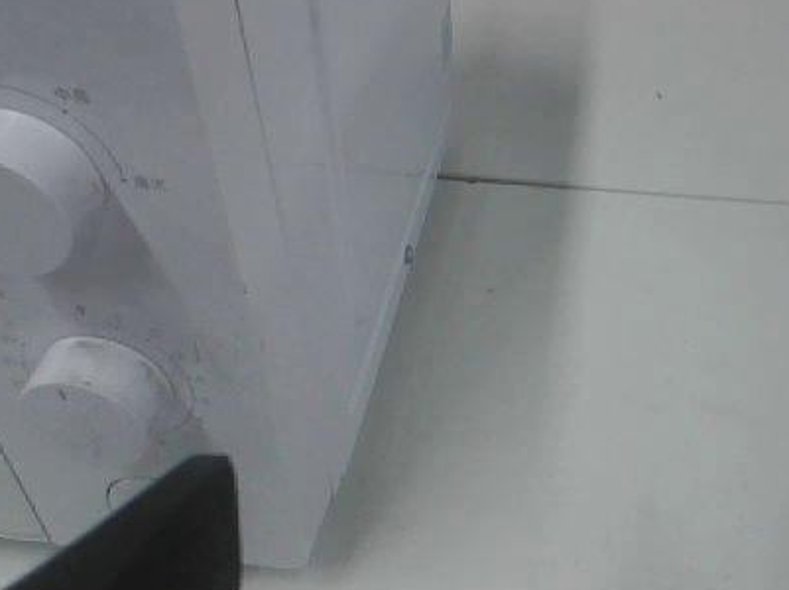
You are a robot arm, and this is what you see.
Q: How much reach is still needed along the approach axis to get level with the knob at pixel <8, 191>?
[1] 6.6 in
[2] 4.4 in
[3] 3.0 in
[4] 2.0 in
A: [2] 4.4 in
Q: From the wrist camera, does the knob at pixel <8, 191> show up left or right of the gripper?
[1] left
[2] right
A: [1] left
